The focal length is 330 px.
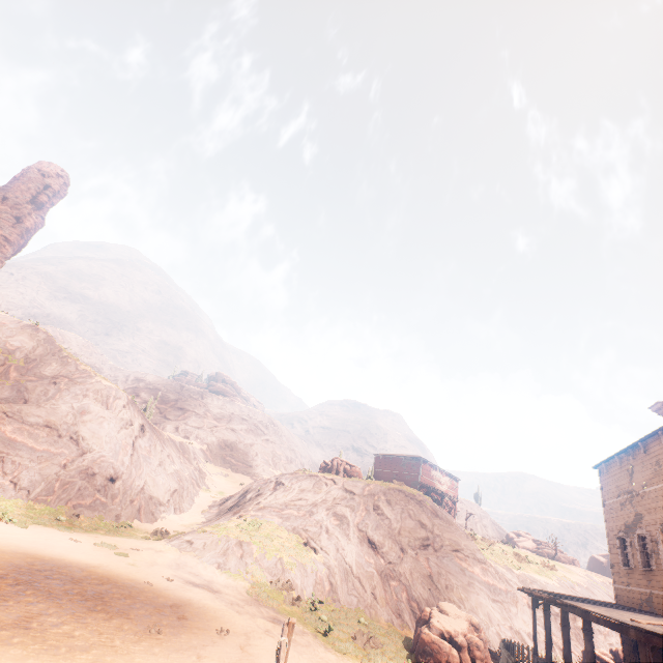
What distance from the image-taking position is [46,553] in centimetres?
1335

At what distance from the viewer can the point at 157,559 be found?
682 inches

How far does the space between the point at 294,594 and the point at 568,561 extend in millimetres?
56737

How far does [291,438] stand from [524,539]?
44.4m

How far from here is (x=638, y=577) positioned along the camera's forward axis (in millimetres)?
15617

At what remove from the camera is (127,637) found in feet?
28.9

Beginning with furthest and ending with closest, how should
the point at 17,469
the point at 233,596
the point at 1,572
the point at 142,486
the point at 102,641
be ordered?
the point at 142,486 → the point at 17,469 → the point at 233,596 → the point at 1,572 → the point at 102,641

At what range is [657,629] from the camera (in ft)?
28.5

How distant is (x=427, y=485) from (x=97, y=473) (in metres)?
35.1

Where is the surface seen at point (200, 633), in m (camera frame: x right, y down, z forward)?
(-4.09, 9.42, 10.34)

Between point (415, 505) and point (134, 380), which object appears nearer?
point (415, 505)

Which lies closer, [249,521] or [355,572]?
[355,572]

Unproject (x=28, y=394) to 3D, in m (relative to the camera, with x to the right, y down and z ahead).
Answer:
(-23.01, 4.76, 25.17)

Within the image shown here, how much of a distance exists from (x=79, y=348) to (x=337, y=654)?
71.9 m

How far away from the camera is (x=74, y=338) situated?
65688mm

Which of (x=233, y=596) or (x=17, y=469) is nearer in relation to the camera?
(x=233, y=596)

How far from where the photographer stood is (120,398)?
30719mm

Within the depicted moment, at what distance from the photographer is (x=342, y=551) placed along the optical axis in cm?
2198

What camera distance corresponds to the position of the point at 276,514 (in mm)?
25609

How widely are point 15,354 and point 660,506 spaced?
44.6 m

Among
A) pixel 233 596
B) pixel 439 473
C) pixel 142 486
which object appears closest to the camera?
pixel 233 596

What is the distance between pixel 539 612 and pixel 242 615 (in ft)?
76.6

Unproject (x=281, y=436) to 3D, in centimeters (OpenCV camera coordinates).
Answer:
(-998, 2089, 6588)
